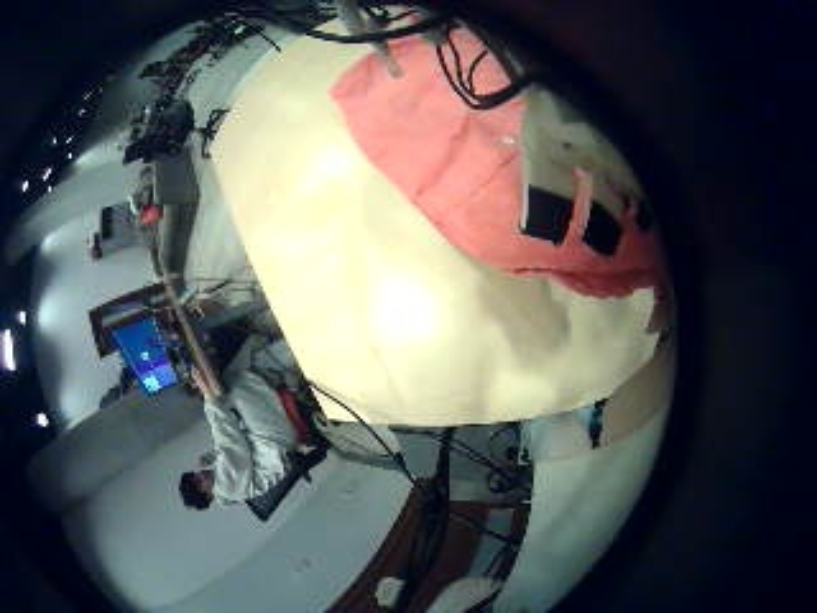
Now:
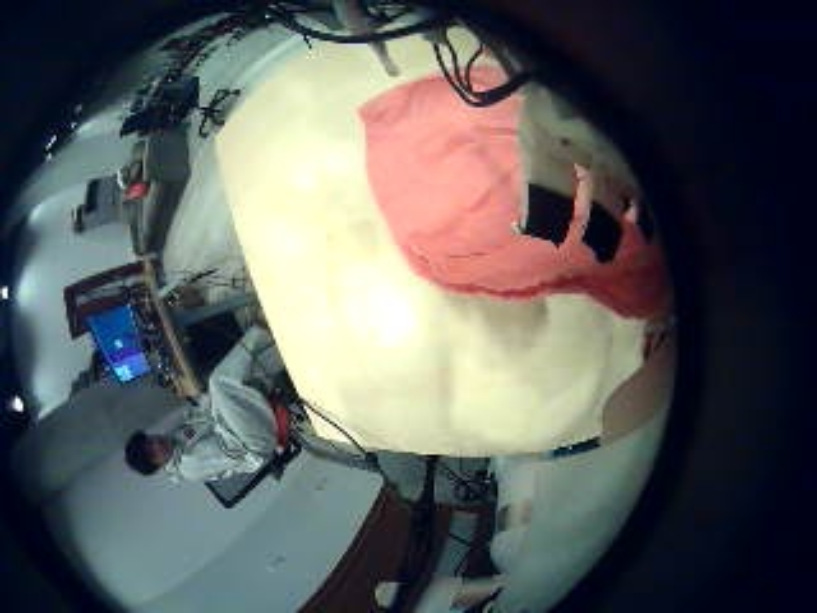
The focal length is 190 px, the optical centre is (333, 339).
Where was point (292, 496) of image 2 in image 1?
[321, 500]
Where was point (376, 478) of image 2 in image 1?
[405, 479]
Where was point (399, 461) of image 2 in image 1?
[425, 454]
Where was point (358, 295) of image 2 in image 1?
[339, 249]
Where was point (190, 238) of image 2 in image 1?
[208, 257]
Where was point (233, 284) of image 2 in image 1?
[251, 292]
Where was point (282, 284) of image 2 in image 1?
[276, 260]
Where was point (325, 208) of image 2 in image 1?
[301, 180]
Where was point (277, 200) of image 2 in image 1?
[263, 187]
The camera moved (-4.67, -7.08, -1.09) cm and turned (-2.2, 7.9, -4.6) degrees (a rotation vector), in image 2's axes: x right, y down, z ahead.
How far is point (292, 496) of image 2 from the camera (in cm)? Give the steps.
Same point in image 1: (321, 500)
Lens distortion: too large to triangulate
Depth ≈ 148.3 cm
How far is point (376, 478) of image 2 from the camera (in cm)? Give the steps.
Same point in image 1: (405, 479)
Lens distortion: too large to triangulate
Depth ≈ 144.9 cm
